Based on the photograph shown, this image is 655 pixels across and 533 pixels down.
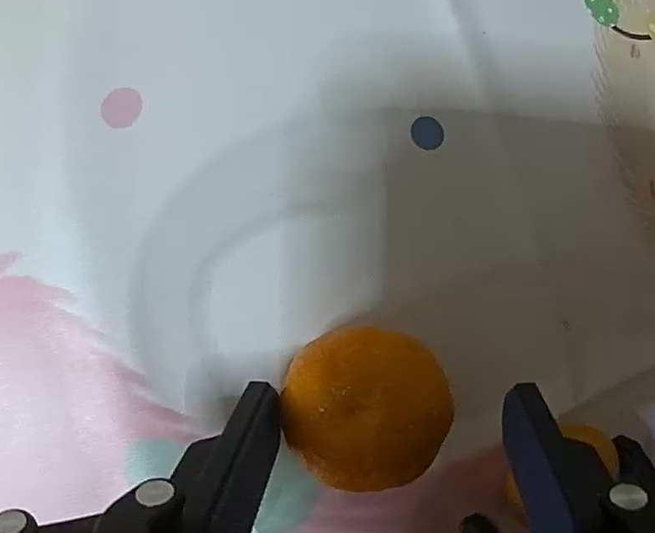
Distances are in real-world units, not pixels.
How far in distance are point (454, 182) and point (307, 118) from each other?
0.155 feet

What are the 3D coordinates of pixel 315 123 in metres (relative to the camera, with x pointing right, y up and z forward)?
(-0.004, 0.041, 0.144)

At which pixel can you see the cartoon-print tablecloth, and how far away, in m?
(304, 32), 0.145 m

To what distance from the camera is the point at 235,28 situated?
0.467 feet

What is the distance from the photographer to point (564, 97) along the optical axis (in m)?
0.158

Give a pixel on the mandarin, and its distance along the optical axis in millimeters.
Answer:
(367,408), 108 millimeters

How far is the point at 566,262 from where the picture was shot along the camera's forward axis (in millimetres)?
153

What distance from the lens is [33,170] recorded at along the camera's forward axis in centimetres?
13.1

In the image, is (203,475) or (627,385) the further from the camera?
(627,385)

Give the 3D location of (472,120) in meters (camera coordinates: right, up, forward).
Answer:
(0.044, 0.045, 0.151)

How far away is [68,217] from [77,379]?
4.4cm

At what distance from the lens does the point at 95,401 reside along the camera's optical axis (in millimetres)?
130

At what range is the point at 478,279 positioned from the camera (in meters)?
0.148

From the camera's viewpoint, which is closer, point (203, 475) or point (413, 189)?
point (203, 475)

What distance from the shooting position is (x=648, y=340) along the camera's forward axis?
0.157 meters

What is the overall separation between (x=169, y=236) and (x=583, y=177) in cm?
13.2

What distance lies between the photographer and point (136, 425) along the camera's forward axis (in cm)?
13.1
